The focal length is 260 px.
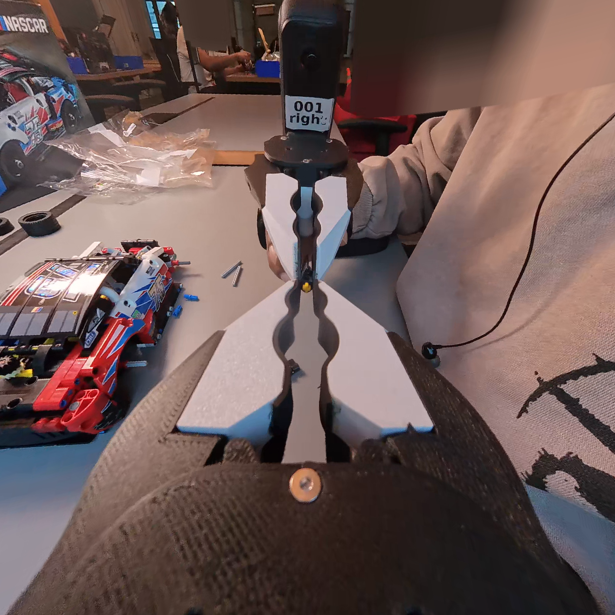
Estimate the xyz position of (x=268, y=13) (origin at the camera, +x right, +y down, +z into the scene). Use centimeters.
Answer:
(-54.2, -408.0, 360.6)

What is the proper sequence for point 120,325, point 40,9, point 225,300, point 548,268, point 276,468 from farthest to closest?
point 40,9
point 225,300
point 120,325
point 548,268
point 276,468

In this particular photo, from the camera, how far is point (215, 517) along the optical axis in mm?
46

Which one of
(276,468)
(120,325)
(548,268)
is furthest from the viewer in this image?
(120,325)

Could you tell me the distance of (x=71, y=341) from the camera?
202mm

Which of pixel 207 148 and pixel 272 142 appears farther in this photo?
pixel 207 148

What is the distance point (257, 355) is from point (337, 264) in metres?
0.29

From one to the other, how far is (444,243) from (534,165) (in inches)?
3.31

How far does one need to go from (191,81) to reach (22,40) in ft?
8.49

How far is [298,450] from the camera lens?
19.3cm

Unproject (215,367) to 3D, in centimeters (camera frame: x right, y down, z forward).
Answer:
(-2.9, 1.9, 8.0)

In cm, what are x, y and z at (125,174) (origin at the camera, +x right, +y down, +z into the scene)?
(-36.4, -26.4, 51.6)

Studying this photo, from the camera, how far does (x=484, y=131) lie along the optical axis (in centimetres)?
23.1

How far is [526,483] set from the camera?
0.481 feet

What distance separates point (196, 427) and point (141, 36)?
6062 mm

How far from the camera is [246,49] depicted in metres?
3.83

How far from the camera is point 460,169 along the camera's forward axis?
249 millimetres

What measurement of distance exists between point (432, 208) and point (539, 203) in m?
0.21

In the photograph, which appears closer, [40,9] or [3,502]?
[3,502]

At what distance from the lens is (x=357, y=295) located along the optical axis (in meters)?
0.32

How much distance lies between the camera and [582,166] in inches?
5.76

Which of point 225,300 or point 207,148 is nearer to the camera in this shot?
point 225,300

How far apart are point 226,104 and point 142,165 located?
3.176 ft
